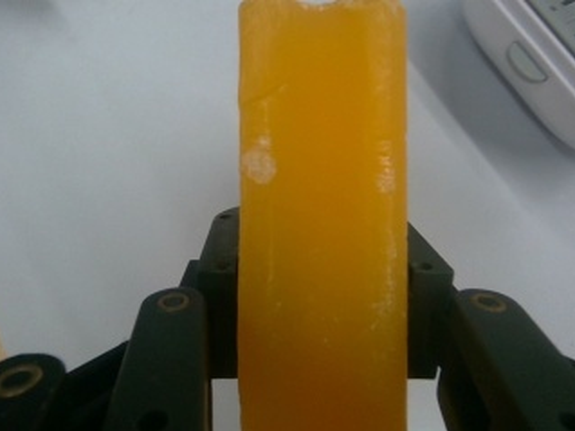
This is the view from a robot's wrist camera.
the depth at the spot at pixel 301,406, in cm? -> 6.8 centimetres
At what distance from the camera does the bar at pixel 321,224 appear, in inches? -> 2.6 inches
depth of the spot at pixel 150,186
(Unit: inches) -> 7.6 inches
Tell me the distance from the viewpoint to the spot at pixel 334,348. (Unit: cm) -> 6.7 centimetres
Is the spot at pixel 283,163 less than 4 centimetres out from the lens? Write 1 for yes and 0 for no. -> 0
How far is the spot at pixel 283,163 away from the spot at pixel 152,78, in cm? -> 16.5 centimetres
